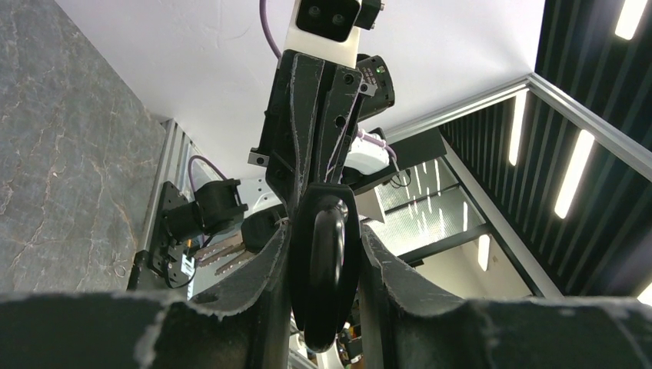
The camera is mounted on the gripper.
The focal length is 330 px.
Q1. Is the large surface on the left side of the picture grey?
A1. Yes, it is grey.

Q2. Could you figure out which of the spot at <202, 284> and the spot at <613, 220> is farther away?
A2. The spot at <613, 220>

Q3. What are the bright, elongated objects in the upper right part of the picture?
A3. Ceiling light fixtures

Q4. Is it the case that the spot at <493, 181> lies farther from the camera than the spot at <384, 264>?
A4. Yes

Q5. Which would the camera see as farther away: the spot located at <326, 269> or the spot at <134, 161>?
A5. The spot at <134, 161>

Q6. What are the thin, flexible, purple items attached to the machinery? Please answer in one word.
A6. Cables

